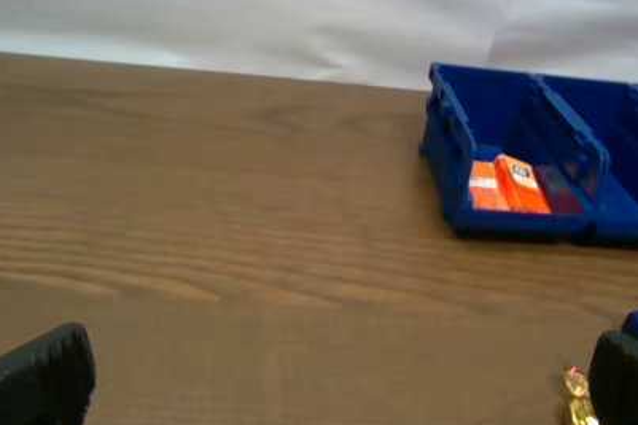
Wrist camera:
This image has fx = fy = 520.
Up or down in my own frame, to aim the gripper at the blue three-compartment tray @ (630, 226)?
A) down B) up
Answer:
A
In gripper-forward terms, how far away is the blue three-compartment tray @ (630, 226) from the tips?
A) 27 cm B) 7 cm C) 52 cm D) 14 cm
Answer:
A
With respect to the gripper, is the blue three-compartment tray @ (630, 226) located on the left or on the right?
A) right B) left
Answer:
A
